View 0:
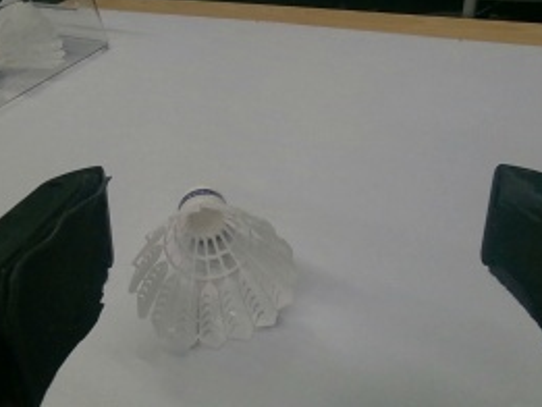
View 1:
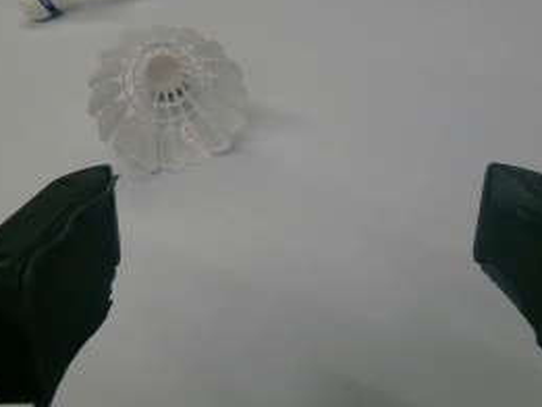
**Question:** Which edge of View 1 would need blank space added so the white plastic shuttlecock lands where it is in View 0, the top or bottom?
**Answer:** top

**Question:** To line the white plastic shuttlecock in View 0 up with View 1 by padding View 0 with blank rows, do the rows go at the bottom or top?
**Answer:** bottom

